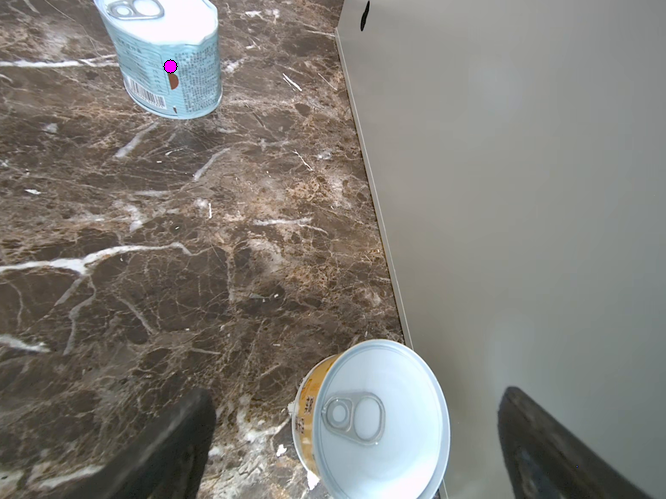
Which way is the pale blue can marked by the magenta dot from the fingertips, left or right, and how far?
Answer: Left: 5.1 inches.
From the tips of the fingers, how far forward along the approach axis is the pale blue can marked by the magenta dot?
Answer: 7.0 inches.
